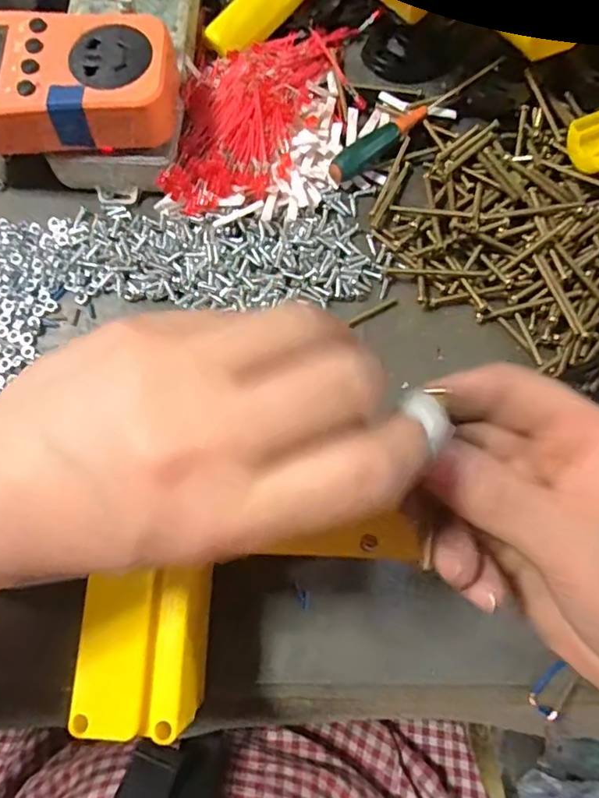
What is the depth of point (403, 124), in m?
0.327
